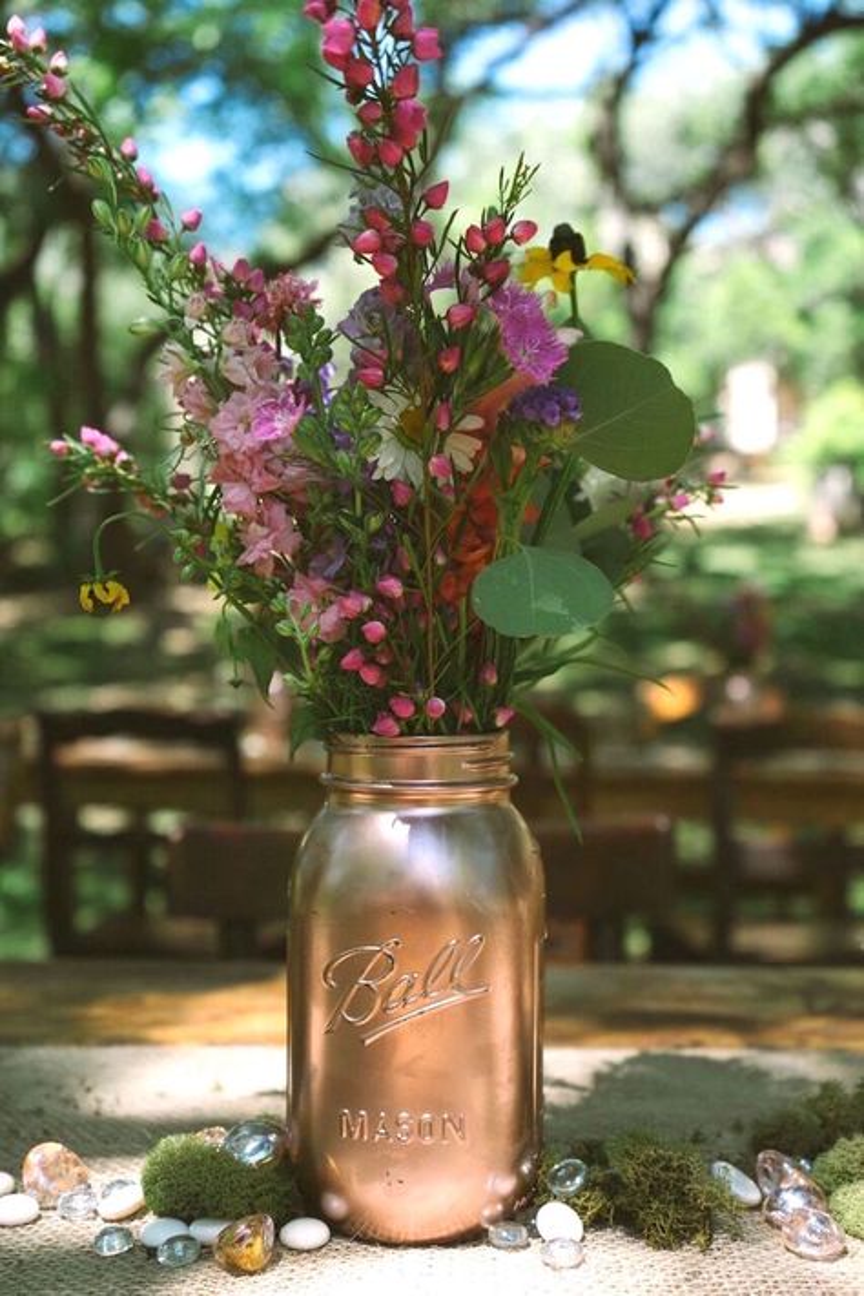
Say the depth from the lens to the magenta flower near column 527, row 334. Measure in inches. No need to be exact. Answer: 33
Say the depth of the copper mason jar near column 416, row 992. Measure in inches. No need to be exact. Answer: 34
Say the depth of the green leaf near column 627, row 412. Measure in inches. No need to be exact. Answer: 35
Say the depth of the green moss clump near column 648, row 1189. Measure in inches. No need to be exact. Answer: 35
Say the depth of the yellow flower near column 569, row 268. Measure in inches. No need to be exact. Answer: 36
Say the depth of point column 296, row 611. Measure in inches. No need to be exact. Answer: 34
